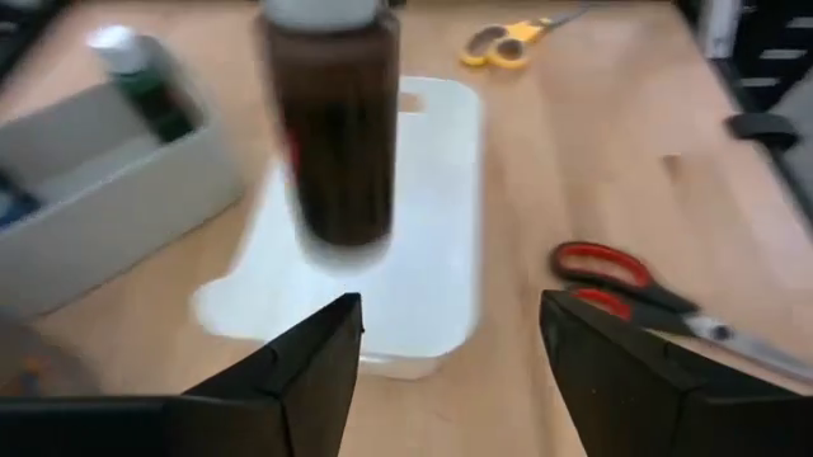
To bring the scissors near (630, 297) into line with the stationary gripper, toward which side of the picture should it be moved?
Left
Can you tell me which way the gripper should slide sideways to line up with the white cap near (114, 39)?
Left
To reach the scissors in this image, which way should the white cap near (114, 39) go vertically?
Down
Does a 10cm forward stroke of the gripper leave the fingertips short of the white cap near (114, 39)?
Yes
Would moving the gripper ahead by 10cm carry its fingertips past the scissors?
No
